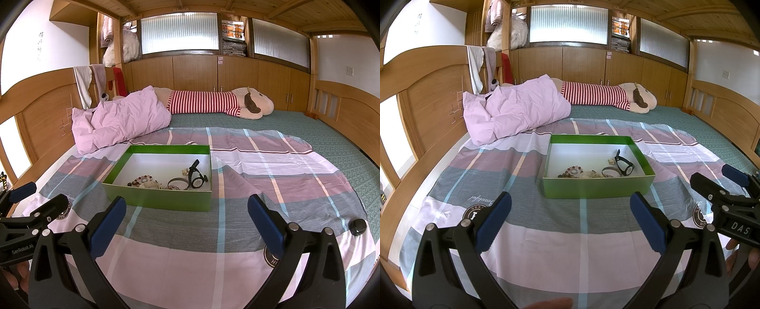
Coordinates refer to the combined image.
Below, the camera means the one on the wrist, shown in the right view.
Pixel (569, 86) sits 101 cm from the camera.
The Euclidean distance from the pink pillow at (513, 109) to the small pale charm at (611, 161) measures 47 cm.
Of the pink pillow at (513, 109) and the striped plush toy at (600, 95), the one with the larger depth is the striped plush toy.
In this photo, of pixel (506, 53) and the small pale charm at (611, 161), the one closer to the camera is the small pale charm at (611, 161).
